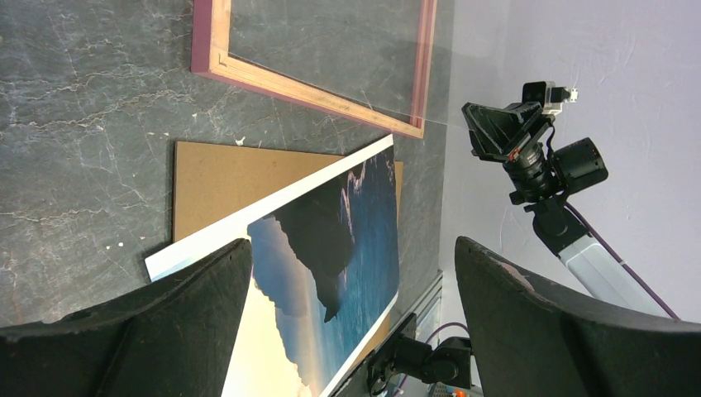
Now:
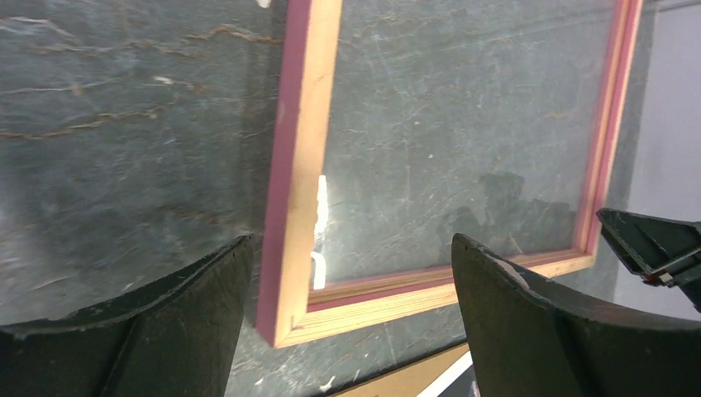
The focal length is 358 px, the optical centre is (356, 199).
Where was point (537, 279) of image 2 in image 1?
on the gripper
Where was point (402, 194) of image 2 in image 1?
[282, 18]
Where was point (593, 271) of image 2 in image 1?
[425, 147]
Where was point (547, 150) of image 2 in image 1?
[383, 32]
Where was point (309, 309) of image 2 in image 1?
[228, 58]
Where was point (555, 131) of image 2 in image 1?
[388, 21]
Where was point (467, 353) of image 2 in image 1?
[336, 163]
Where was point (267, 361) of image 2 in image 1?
[199, 102]
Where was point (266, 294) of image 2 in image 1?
[198, 41]
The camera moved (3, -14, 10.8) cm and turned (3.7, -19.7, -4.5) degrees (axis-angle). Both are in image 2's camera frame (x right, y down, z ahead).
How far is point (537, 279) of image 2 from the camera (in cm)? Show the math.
In image 1: it moves with the camera, so can't triangulate
Estimated depth: about 9.7 cm
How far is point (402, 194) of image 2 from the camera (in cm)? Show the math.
In image 1: (282, 18)
Lens distortion: small
Without the rotation = (282, 18) rotated by (-3.7, 19.7, 4.5) degrees = (420, 47)
Parallax in y = 47 - 194 = -147 px
Pixels from centre = 47 - 199 = -152 px
Depth = (focal length * move down - pixels from centre * move ahead) / parallax = (358 * (-14) - (-152) * 10.8) / (-147) = (-5012 - (-1641.6)) / (-147) = -3370.4 / (-147) = 22.9 cm
